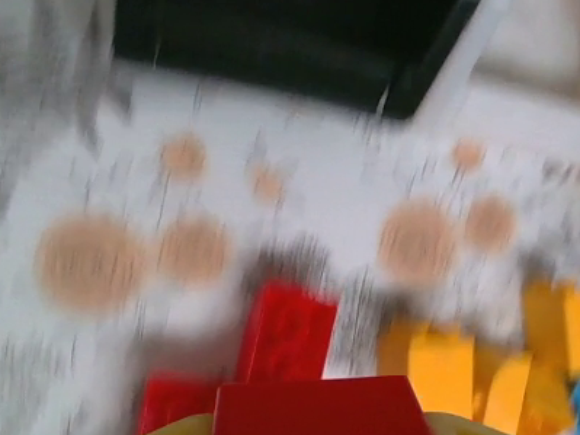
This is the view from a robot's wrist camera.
**Question:** Which is farther out, the spot at pixel [290, 57] or the spot at pixel [505, 262]?
**Answer:** spot at pixel [505, 262]

**Question:** What's the camera depth reading for the spot at pixel [513, 83]? Answer in mm. Roughly is fine. Leave out the unit.
**Answer:** 287

**Question:** The spot at pixel [397, 141] from the spot at pixel [247, 44], distance? Answer in mm. Roughly is fine. Leave out the unit.
**Answer:** 95

**Question:** Is the spot at pixel [247, 44] more remote from the camera than the spot at pixel [397, 141]? (yes/no)
**Answer:** No.

**Question:** Camera-to-spot at pixel [140, 365] range? Answer in mm. Roughly is fine. Leave out the unit.
**Answer:** 233

